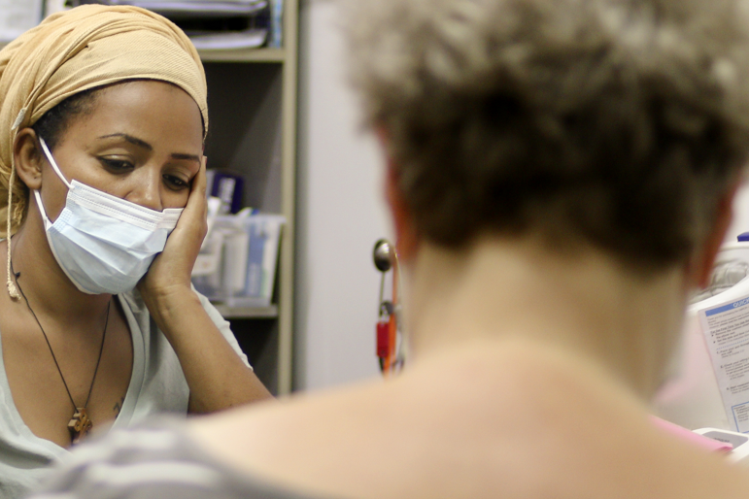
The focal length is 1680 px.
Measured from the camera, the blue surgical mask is 1.5 metres away.
